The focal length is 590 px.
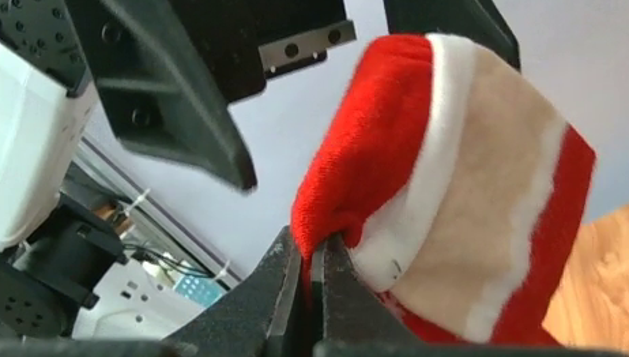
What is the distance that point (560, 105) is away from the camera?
622 millimetres

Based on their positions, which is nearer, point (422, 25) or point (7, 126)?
point (422, 25)

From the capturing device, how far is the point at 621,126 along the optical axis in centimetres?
61.6

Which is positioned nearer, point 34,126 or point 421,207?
point 421,207

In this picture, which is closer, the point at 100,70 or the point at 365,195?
the point at 365,195

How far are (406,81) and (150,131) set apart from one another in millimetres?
102

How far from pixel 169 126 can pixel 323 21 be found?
8.5 cm

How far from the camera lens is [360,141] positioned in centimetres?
13.2

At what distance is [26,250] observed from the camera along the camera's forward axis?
45.6cm

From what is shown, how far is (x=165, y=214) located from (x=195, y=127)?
69.5 centimetres

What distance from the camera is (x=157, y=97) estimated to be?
19.9cm

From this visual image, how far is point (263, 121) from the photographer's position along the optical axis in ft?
2.388

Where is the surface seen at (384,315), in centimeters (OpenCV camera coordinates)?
(1.1, 2.0, 8.8)

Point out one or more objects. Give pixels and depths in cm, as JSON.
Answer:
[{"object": "red fabric", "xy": [447, 187], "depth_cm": 13.6}]

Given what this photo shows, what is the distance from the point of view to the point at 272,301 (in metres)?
0.094

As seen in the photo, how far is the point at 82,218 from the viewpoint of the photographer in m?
0.492

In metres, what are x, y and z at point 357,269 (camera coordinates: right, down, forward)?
(0.010, 0.020, 0.129)

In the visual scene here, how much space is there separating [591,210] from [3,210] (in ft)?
1.924
